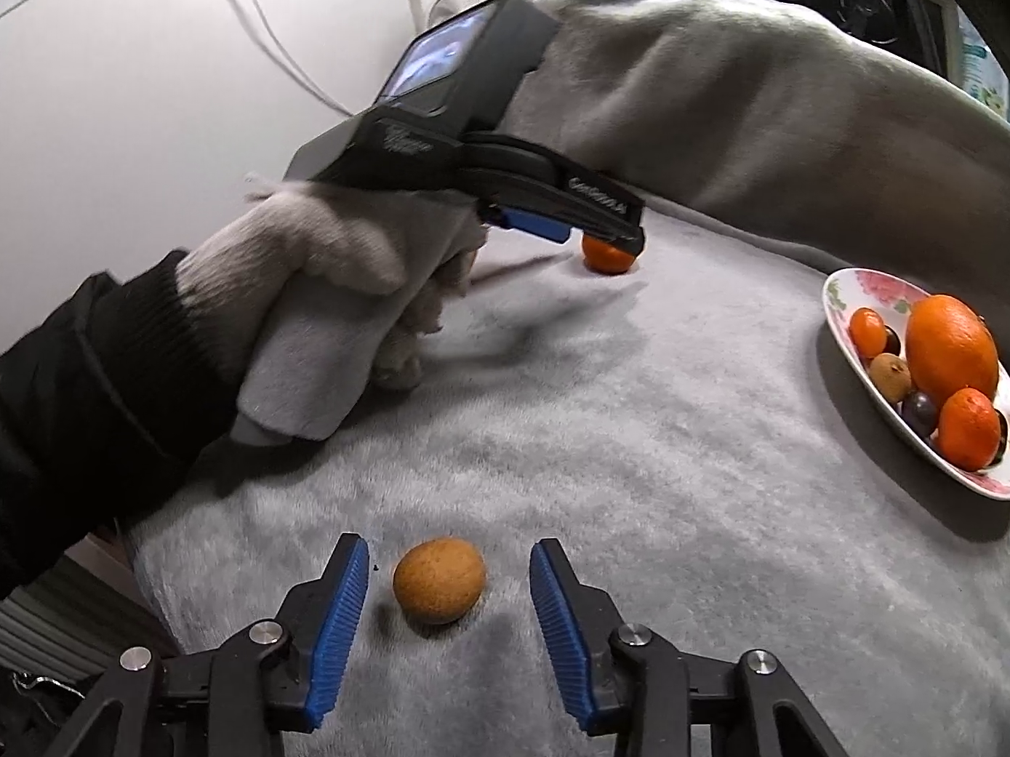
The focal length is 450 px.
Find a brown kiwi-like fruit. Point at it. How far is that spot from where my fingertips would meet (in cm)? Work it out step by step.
Where the fingertips would meet: at (448, 557), depth ≈ 12.9 cm
Brown kiwi-like fruit: at (439, 579), depth ≈ 12.3 cm
Ahead = object depth - fingertip depth = 12.3 - 12.9 = -0.6 cm
Right of the fingertips ≈ -0.2 cm
Down from the fingertips ≈ 0.5 cm
Distance = sqrt(ahead^2 + right^2 + down^2) = sqrt((-0.6)^2 + (-0.2)^2 + 0.5^2) = 0.8 cm
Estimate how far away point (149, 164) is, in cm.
27.7
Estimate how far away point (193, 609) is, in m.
0.150
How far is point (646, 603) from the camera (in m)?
0.123
